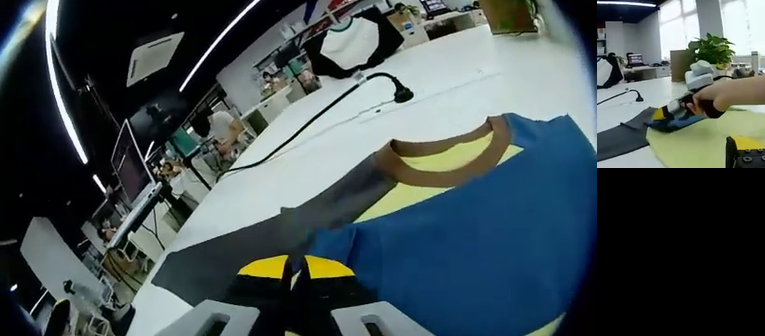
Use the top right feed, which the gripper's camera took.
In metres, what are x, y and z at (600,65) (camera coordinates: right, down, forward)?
(-0.688, -0.151, 1.132)

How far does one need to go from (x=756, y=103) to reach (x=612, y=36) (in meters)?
5.476

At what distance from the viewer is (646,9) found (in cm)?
460.3

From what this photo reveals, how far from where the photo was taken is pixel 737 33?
2557 mm

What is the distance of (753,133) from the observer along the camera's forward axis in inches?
13.38

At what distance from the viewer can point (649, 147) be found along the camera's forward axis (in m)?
0.309

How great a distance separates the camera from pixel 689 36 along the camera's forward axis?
3577 millimetres

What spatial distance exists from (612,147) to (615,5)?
4.852 m

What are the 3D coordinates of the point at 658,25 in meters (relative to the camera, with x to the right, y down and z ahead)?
(-0.667, -1.876, 4.500)

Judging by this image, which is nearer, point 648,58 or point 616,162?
point 616,162

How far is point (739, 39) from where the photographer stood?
2551mm

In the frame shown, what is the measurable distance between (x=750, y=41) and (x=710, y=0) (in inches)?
47.89

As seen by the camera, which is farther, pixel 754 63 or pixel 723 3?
pixel 723 3

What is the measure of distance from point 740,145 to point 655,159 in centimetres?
22.0

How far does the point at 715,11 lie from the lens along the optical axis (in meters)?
2.767

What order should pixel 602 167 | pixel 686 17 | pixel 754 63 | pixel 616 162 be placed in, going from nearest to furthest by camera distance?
pixel 602 167, pixel 616 162, pixel 754 63, pixel 686 17

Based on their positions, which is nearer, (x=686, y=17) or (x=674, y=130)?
(x=674, y=130)

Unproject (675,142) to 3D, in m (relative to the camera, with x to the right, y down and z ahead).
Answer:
(-0.007, 0.136, 0.331)

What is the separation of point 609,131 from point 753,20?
2687 millimetres

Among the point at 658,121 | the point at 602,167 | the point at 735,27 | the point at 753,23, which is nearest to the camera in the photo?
the point at 602,167

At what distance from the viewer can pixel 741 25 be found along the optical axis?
2443mm

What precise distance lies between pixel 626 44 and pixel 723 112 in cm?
544.5

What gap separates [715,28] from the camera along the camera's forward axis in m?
2.868
